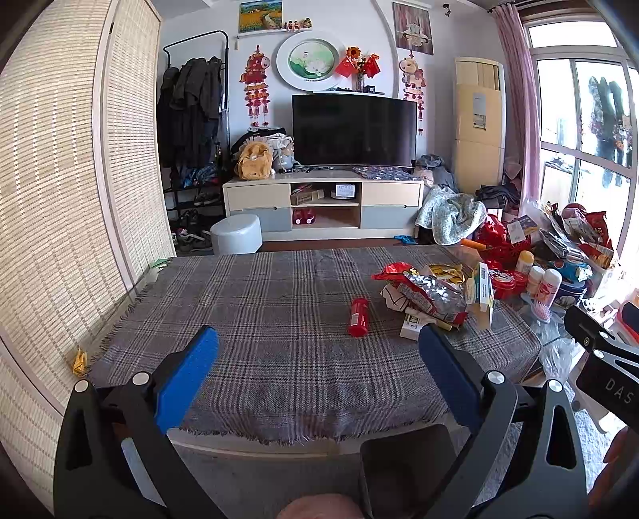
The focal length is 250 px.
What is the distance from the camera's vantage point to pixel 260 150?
164.4cm

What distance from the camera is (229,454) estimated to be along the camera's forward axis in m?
0.471

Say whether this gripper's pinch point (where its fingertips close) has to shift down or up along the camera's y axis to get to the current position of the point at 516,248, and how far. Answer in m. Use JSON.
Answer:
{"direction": "up", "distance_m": 0.061}

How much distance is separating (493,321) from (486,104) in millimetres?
1986

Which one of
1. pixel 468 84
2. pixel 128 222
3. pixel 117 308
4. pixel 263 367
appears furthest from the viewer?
pixel 468 84

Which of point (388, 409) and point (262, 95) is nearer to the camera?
point (388, 409)

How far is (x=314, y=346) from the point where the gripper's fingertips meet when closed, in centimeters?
32.3

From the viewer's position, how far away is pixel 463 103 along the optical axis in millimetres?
1538

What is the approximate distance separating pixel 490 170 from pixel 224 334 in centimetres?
221.1

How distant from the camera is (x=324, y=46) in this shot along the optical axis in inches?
62.76

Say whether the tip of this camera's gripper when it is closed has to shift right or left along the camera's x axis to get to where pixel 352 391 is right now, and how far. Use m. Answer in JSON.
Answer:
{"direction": "right", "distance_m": 0.051}

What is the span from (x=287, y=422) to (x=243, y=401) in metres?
0.078

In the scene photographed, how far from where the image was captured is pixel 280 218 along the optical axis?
1.766 metres

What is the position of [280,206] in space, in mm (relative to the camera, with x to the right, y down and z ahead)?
(-286, -365, 1726)

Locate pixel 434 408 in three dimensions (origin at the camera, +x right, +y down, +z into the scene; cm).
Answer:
(21.3, 28.2, 35.9)

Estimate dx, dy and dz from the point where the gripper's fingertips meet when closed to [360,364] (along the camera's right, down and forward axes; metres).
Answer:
(0.069, 0.148, 0.257)

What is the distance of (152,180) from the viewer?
80.6cm

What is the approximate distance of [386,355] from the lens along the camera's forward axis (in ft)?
1.319

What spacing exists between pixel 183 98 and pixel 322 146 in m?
1.211

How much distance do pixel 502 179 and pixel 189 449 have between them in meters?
2.607

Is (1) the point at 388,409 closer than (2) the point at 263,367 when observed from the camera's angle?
Yes

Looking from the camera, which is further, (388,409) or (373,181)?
(373,181)

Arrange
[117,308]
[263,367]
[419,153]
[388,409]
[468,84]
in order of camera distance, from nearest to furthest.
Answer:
[388,409]
[263,367]
[117,308]
[468,84]
[419,153]

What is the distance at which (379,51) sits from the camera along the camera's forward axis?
5.308ft

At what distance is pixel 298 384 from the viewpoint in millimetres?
353

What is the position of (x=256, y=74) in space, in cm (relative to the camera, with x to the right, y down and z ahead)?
(-56.5, -162.1, 168.3)

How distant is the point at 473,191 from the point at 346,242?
122.1cm
